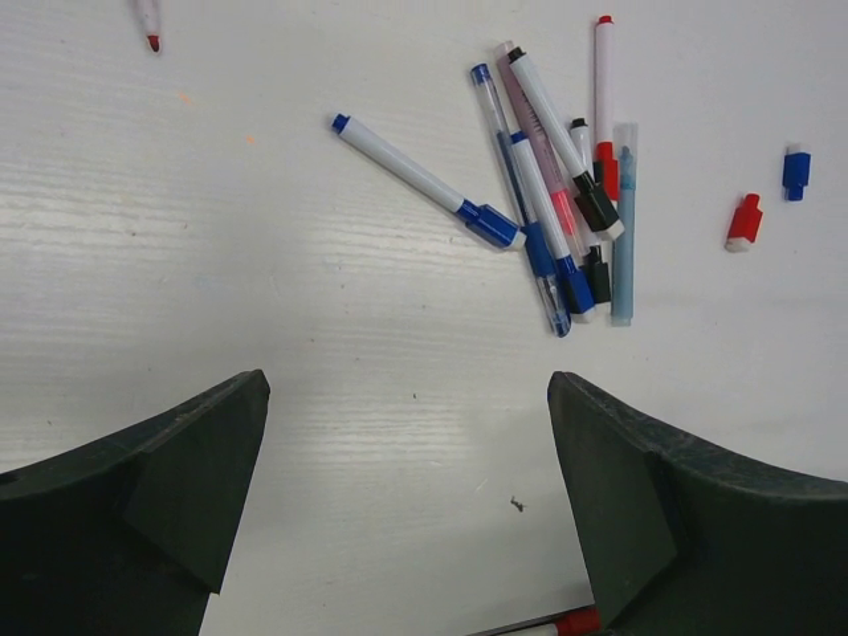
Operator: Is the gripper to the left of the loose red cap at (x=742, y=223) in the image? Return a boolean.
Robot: true
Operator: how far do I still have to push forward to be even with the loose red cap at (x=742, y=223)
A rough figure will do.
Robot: Around 19 centimetres forward.
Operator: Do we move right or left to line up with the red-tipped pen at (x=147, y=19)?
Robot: I'm going with left.
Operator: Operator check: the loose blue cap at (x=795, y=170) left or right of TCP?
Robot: Right, no doubt.
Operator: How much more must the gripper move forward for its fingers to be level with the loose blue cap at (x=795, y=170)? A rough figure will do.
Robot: About 24 centimetres along the axis.
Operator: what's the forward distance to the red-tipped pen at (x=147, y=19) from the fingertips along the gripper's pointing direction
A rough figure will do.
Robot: Approx. 14 centimetres.
